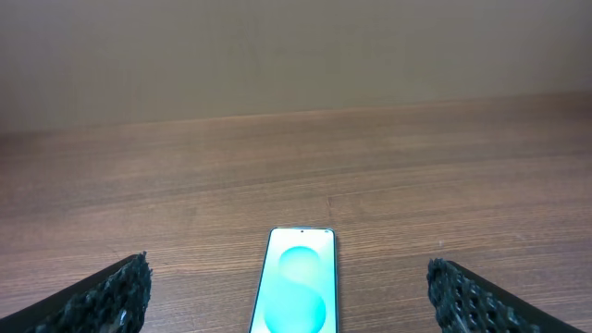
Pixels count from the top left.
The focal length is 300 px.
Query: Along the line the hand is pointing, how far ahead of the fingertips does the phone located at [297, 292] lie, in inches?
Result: I'd say 4.6 inches.
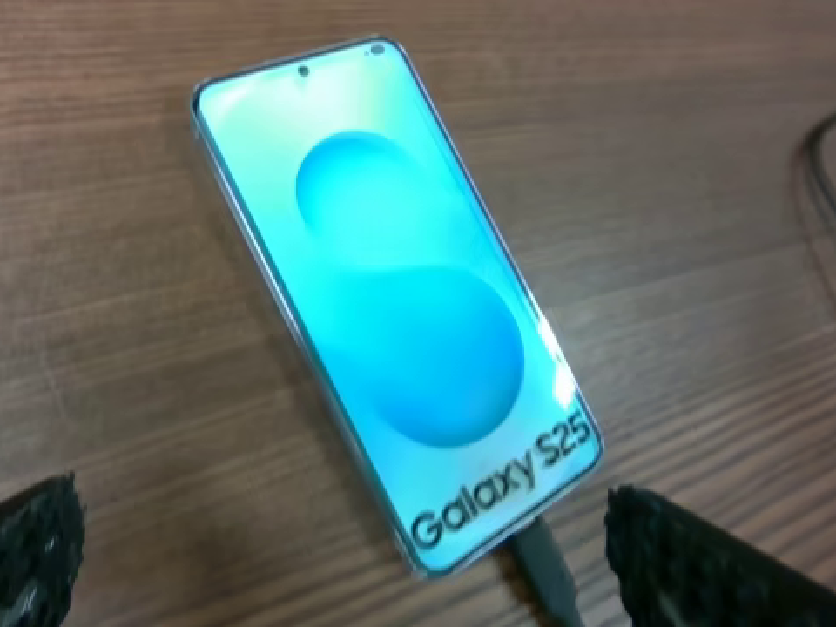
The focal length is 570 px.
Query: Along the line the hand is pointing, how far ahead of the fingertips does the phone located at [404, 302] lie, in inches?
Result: I'd say 2.8 inches.
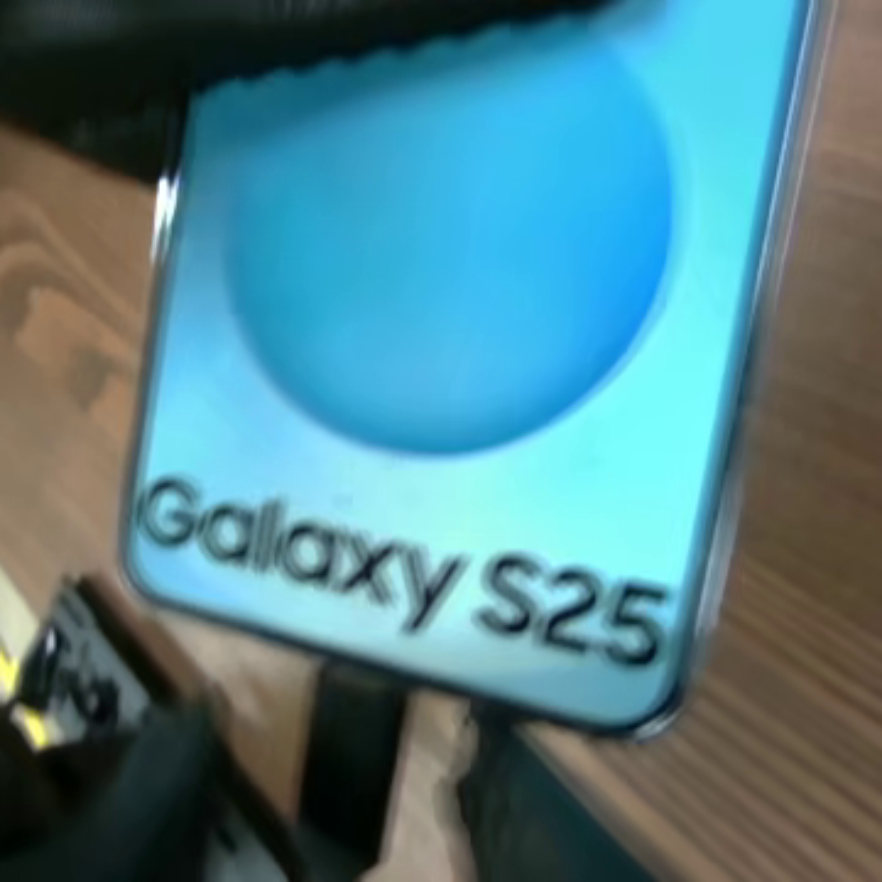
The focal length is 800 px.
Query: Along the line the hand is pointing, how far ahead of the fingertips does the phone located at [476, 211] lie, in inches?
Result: I'd say 0.6 inches.
